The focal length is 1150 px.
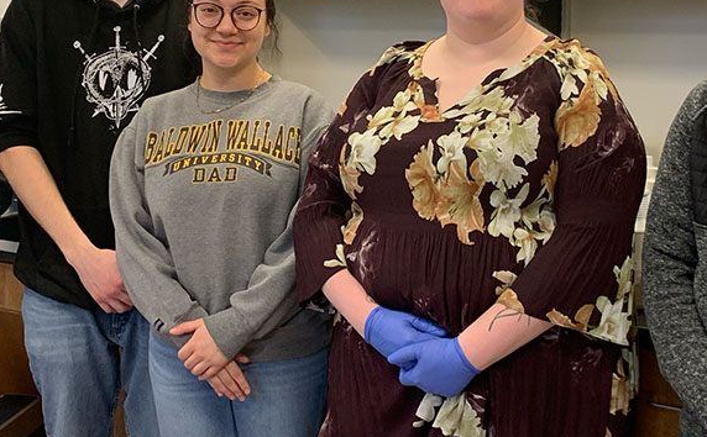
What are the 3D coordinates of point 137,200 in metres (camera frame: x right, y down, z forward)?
(-0.39, -0.03, 2.09)

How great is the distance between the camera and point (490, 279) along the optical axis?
1.73 metres

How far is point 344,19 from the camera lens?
10.5 feet

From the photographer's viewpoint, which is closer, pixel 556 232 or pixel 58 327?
pixel 556 232

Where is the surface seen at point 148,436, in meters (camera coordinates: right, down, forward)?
(-0.40, 0.42, 2.29)

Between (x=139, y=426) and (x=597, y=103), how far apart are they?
45.2 inches

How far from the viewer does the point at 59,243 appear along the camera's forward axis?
7.20 feet

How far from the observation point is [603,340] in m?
1.74

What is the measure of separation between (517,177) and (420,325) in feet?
0.90

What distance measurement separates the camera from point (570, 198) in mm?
1703

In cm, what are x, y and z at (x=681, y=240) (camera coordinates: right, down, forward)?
(49, 3, 170)

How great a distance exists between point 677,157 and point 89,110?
114 centimetres

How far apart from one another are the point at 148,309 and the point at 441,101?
650mm

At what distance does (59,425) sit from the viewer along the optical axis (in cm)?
229

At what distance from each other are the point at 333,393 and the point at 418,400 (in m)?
0.16

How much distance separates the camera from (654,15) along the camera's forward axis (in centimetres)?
268

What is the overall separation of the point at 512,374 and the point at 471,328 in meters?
0.10

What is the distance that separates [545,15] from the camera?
2.72 m

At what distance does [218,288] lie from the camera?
2.03 meters
